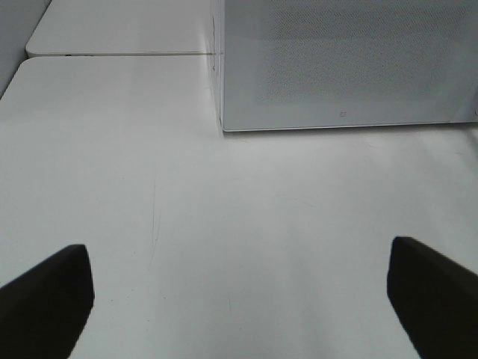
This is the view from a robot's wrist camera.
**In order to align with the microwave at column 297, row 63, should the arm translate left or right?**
right

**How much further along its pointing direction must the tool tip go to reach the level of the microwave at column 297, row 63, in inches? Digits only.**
15.4

